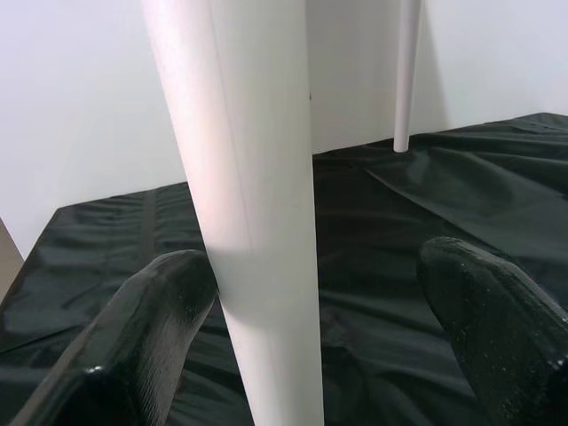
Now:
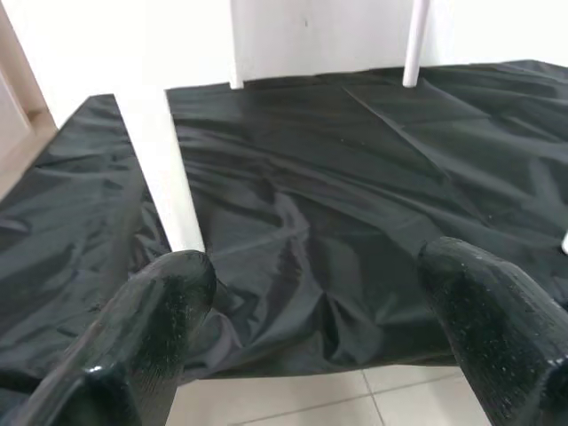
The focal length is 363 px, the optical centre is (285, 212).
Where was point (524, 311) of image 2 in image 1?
on the gripper
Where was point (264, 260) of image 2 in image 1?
out of view
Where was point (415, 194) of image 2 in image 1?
out of view
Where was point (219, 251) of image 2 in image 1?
out of view
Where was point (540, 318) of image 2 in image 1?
on the gripper
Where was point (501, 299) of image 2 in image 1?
on the gripper
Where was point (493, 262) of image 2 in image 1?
on the gripper
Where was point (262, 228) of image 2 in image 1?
out of view
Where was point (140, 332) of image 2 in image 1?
on the gripper
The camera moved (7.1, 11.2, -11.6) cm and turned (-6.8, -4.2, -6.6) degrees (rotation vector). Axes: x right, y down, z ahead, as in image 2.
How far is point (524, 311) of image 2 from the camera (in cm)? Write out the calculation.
Same point in image 1: it moves with the camera, so can't triangulate
Estimated depth: about 6.5 cm
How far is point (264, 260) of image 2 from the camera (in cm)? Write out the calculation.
Same point in image 1: out of view, so can't triangulate
Estimated depth: about 29.2 cm
